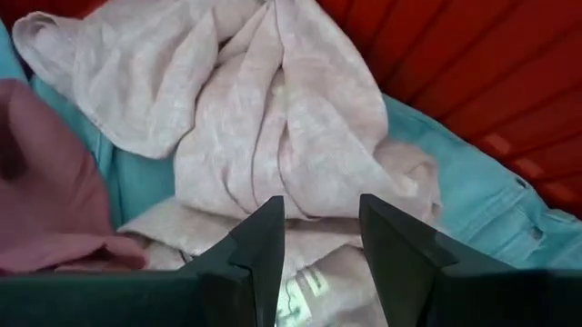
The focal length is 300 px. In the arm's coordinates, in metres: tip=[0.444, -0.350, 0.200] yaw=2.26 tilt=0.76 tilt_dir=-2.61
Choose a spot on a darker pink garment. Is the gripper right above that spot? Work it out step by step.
Darker pink garment: pixel (55, 227)
Where the gripper would land: (289, 241)
Error right in the image ~ -0.144 m
Error up in the image ~ 0.007 m
Image right, in the arm's axes = (cos(yaw), sin(yaw)) = (cos(2.26), sin(2.26)) = (-0.636, 0.772)
Image up, in the arm's axes = (-sin(yaw), cos(yaw)) = (-0.772, -0.636)
Move = error right * image right + error up * image up = -0.144 * (-0.636, 0.772) + 0.007 * (-0.772, -0.636) = (0.086, -0.116) m
New position = tip + move = (0.444, -0.350) + (0.086, -0.116) = (0.530, -0.466) m
Length of the move = sqrt(0.086**2 + (-0.116)**2) = 0.144 m
Lined up (within 0.02 m)? 0.144 >= 0.02, so no
